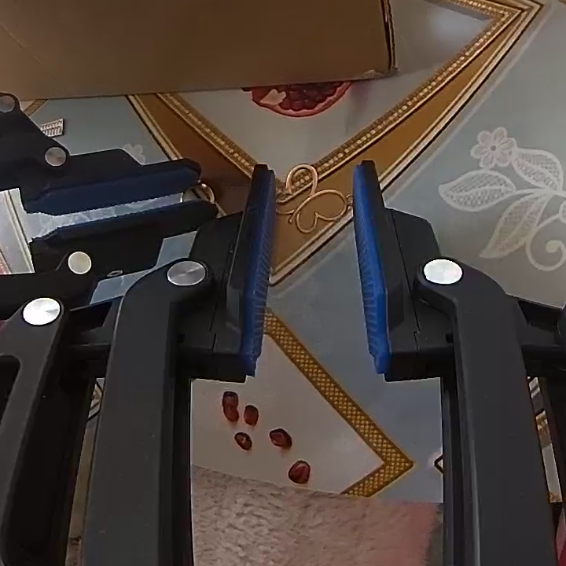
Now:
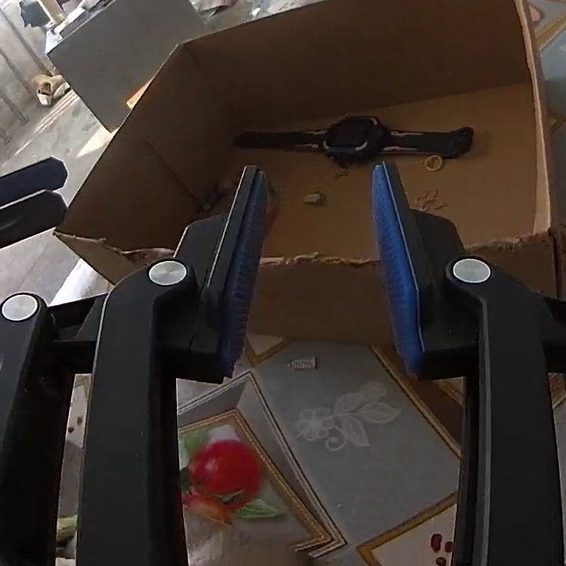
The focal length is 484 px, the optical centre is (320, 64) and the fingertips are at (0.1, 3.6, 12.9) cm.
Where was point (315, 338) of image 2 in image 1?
[69, 96]
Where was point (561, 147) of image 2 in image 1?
out of view
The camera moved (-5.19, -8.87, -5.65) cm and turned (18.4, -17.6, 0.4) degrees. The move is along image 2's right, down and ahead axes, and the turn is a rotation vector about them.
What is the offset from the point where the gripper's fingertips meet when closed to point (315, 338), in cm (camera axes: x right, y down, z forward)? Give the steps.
Match in image 1: (69, 96)
Lens distortion: too large to triangulate
Depth ≈ 25.5 cm
Right of the camera ≈ -0.3 cm
Down from the camera ≈ 16.3 cm
Offset = (right, down, depth) − fingertips = (-0.3, 16.3, 25.5) − (0.1, 3.6, 12.9) = (-0.4, 12.7, 12.6) cm
Would the fingertips close on that exact spot? no
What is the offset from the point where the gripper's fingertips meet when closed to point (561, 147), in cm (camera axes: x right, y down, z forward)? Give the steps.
Match in image 1: out of view, so can't triangulate
Depth ≈ 29.5 cm
Right of the camera ≈ 16.3 cm
Down from the camera ≈ 5.6 cm
Offset = (right, down, depth) − fingertips = (16.3, 5.6, 29.5) − (0.1, 3.6, 12.9) = (16.2, 2.0, 16.6) cm
Would the fingertips close on that exact spot? no
